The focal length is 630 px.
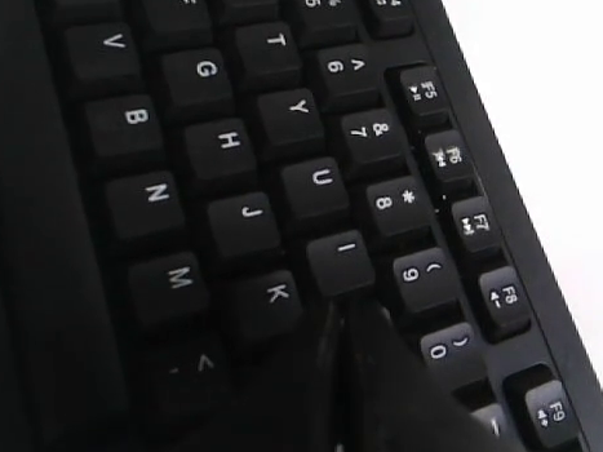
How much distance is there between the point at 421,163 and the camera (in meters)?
0.16

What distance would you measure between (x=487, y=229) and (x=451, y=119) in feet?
0.10

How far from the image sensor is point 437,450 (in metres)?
0.07

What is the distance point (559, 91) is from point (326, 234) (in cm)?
11.3

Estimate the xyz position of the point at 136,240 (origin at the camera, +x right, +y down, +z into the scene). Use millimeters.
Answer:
(-35, 3, 138)

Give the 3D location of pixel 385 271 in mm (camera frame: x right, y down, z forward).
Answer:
(20, 11, 151)

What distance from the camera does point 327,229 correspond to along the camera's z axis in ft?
0.50

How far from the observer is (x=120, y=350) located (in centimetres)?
13.2

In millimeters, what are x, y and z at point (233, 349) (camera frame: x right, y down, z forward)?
(-14, 26, 138)

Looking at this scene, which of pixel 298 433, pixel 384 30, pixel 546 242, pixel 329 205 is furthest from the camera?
pixel 546 242

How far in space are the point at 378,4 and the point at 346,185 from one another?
53mm

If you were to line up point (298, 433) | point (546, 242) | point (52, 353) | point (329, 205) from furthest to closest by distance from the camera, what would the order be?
1. point (546, 242)
2. point (329, 205)
3. point (52, 353)
4. point (298, 433)

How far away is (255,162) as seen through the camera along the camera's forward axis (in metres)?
0.15

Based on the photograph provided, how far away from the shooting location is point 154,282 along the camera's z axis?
5.38 inches

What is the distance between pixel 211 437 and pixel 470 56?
0.17m

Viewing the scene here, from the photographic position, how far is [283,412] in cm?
7.7

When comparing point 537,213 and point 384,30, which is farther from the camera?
point 537,213

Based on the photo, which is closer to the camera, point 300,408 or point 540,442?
point 300,408

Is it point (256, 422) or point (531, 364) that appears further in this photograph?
point (531, 364)

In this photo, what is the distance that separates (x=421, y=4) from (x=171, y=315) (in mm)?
111

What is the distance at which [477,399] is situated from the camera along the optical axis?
0.487 feet

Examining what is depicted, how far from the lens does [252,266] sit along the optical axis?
0.472 ft

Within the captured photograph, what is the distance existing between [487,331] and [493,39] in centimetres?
10.6
